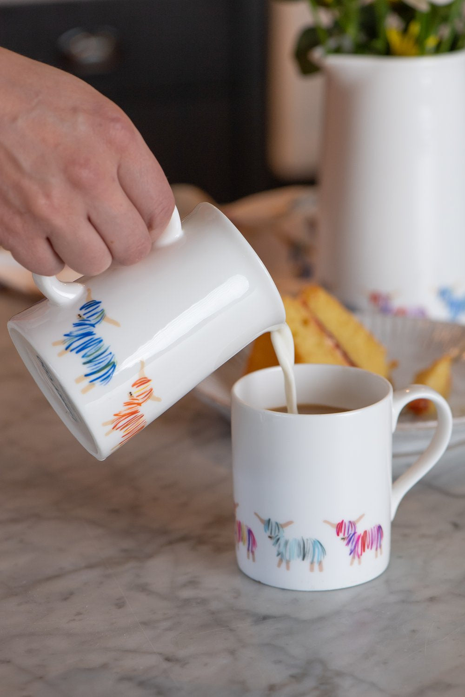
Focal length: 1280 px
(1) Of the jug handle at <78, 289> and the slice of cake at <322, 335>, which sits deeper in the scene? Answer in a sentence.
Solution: The slice of cake is deeper.
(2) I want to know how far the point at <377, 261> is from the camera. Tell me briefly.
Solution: About 943 millimeters from the camera.
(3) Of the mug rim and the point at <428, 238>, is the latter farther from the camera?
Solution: Yes
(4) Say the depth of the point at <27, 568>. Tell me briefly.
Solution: Depth: 659 millimeters.
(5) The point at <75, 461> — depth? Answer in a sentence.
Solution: It's about 780 millimeters away.
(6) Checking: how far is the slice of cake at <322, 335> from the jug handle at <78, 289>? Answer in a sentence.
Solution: My estimate is 219 millimeters.
